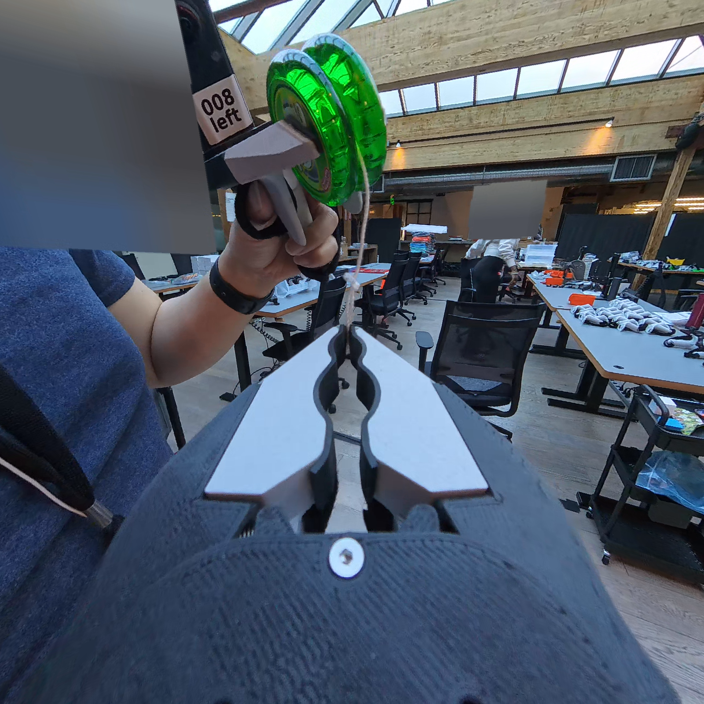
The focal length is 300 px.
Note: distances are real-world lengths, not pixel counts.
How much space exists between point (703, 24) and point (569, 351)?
9.396 feet

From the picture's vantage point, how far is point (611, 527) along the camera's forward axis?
1206 millimetres

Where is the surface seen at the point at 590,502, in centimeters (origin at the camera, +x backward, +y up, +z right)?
(-139.4, -71.0, 112.5)

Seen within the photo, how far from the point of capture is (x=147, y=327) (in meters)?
0.346

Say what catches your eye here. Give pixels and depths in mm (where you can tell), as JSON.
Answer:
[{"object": "wood floor", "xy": [552, 449], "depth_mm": 1896}, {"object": "yoyo", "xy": [327, 121], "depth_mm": 108}, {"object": "pale string", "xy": [364, 228]}, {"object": "black cart", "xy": [661, 438], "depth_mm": 1001}, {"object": "person", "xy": [491, 263], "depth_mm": 3339}]

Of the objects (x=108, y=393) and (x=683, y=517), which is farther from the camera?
(x=683, y=517)

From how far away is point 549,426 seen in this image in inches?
83.44

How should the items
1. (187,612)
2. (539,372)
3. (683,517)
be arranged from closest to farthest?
(187,612)
(683,517)
(539,372)

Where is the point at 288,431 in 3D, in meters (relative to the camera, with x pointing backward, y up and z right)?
(-0.079, -0.021, -0.017)

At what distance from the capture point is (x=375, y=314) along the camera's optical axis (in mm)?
3265

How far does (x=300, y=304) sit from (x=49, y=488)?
6.277 ft

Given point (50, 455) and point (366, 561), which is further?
point (50, 455)

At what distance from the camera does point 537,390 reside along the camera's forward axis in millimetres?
2612

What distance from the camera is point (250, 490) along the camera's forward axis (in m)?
0.064

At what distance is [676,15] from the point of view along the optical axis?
2.450 meters

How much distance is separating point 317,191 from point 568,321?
2288 millimetres

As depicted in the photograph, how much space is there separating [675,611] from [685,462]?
538 mm

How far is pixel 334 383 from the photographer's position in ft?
0.345
